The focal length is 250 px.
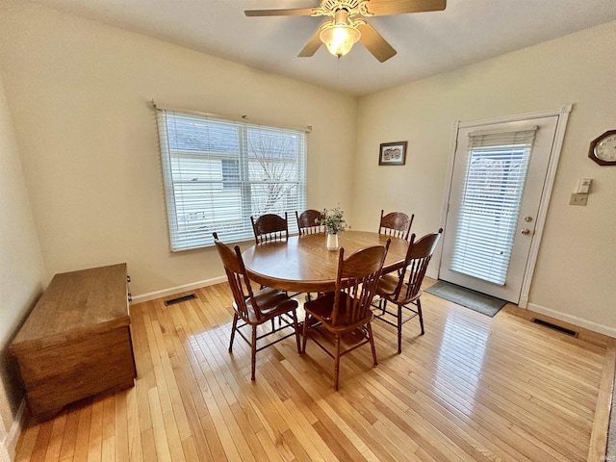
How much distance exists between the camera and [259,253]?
2098mm

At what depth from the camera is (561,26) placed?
2.08 meters

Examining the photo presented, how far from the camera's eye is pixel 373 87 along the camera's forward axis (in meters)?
3.60

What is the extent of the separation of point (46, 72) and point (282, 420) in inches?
125

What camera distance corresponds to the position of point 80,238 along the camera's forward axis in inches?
91.5

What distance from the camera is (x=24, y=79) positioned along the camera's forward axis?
76.8 inches

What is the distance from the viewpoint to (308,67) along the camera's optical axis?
3.00m

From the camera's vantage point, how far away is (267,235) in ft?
9.82

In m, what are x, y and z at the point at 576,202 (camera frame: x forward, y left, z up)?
(2.32, -2.51, 0.27)

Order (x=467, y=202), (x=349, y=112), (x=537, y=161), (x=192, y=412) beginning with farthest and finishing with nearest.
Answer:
1. (x=349, y=112)
2. (x=467, y=202)
3. (x=537, y=161)
4. (x=192, y=412)

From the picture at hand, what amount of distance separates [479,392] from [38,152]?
3.85 m

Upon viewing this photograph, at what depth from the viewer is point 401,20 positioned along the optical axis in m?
2.00

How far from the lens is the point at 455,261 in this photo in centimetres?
320

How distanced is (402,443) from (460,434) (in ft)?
1.14

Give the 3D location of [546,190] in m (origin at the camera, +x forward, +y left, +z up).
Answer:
(2.45, -2.36, 0.41)

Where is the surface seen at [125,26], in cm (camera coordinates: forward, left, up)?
(221, 163, 183)

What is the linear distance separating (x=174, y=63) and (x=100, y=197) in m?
1.54

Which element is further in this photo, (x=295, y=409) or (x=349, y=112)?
(x=349, y=112)

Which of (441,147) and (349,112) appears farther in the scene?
(349,112)

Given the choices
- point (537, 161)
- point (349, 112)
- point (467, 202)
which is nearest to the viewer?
point (537, 161)

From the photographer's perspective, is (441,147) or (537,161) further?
(441,147)

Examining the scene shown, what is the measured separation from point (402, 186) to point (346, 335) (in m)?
2.41

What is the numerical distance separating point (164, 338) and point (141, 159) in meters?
1.76
